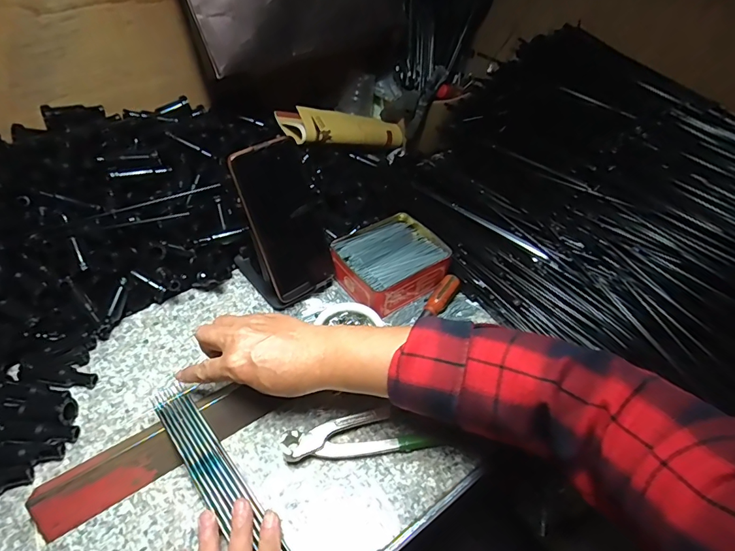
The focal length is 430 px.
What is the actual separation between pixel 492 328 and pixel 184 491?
292 millimetres

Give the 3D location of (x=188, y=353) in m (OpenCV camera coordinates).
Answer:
(-0.190, 0.083, 0.454)

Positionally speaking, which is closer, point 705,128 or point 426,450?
point 426,450

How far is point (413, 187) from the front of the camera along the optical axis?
2.030 ft

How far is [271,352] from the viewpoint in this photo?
357mm

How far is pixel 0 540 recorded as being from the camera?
0.326 meters

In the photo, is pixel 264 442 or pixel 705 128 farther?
pixel 705 128

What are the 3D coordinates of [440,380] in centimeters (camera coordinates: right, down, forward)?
(5.4, 7.9, 31.9)

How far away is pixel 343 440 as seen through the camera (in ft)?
1.290

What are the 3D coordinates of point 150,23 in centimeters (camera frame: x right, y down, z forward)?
(-27.7, -32.1, 55.5)

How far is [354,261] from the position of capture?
513 millimetres

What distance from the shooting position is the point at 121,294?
47.4 cm

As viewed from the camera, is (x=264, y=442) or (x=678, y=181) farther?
(x=678, y=181)

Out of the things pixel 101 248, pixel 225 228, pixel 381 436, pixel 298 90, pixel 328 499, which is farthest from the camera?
pixel 298 90

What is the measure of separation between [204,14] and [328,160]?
23.4 centimetres

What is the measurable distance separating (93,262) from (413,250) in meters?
0.364

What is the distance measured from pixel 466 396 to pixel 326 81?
0.650m

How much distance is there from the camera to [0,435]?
368 millimetres

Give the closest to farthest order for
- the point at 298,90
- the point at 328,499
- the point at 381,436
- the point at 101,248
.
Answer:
the point at 328,499 < the point at 381,436 < the point at 101,248 < the point at 298,90

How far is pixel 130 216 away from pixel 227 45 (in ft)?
0.768

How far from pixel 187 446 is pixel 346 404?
0.145m

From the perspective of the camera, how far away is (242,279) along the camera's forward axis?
534 millimetres

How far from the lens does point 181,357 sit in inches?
17.71
